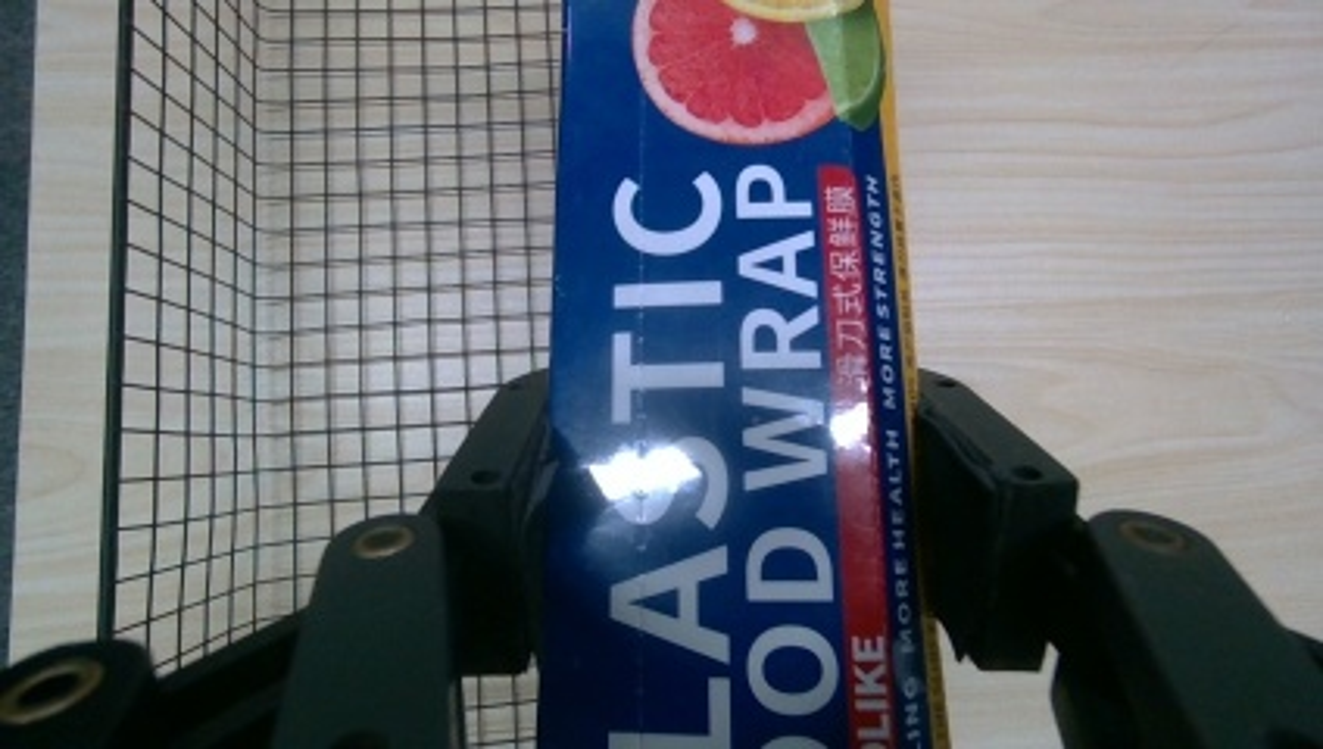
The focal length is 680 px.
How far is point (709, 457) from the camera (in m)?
0.08
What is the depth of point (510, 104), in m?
0.27
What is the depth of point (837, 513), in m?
0.08
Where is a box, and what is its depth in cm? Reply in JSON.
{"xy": [737, 635], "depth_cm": 7.9}
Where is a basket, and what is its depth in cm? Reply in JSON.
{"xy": [338, 154], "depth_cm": 26.3}
